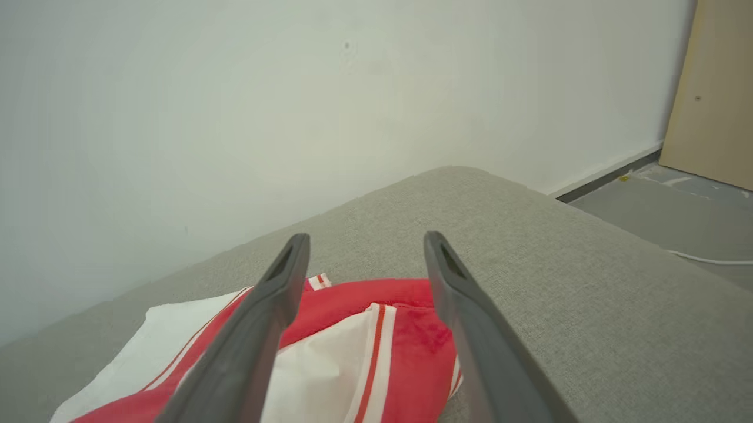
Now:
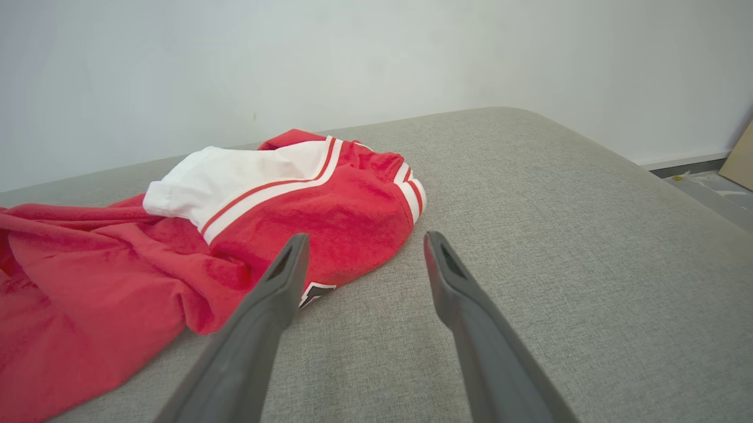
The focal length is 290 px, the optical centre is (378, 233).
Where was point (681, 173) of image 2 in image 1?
[626, 173]
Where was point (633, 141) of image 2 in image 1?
[573, 159]
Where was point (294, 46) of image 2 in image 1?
[209, 155]
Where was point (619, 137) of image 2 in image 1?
[558, 159]
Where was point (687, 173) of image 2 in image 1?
[631, 171]
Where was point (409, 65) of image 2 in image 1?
[337, 146]
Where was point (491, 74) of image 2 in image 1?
[421, 135]
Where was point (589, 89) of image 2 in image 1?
[517, 125]
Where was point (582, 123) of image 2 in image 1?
[520, 155]
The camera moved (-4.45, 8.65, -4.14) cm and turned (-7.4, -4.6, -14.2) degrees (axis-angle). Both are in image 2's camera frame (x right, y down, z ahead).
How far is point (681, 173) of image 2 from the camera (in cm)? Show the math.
In image 1: (626, 173)
Lens distortion: too large to triangulate
Depth by eye ≈ 82.4 cm
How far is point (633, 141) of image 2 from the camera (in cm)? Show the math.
In image 1: (573, 159)
Lens distortion: too large to triangulate
Depth by eye ≈ 72.2 cm
